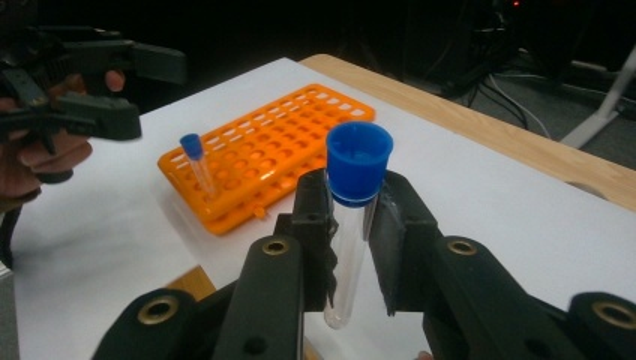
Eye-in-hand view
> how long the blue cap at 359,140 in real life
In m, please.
0.019 meters
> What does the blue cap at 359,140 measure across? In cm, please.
1.2 centimeters
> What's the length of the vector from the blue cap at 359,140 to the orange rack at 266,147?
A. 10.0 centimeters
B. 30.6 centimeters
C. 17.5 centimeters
B
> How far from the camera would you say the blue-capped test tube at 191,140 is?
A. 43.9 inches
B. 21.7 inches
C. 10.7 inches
C
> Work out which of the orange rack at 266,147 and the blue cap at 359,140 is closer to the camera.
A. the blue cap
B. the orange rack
A
